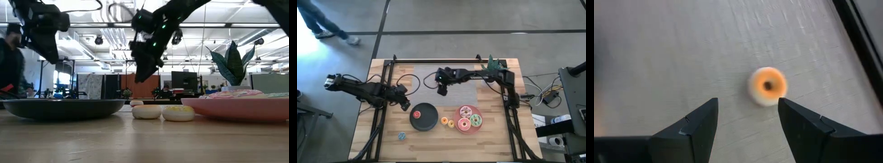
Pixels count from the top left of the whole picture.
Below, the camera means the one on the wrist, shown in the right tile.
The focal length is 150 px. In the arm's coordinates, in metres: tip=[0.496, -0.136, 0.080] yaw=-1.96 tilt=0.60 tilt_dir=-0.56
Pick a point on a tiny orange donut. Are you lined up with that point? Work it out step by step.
Tiny orange donut: at (767, 86)
Going straight down, the gripper lands at: (738, 110)
Gap right in the image ≈ 0.036 m
Gap up in the image ≈ 0.030 m
Image right, in the arm's axes = (cos(yaw), sin(yaw)) = (cos(-1.96), sin(-1.96)) = (-0.379, -0.925)
Image up, in the arm's axes = (-sin(yaw), cos(yaw)) = (0.925, -0.379)
Move = gap right × image right + gap up × image up = 0.036 × (-0.379, -0.925) + 0.030 × (0.925, -0.379) = (0.014, -0.045) m
New position = tip + move = (0.496, -0.136) + (0.014, -0.045) = (0.510, -0.181) m
Length of the move = √(0.014² + (-0.045)²) = 0.047 m
Lined up (within 0.02 m)? 0.047 ≥ 0.02, so no
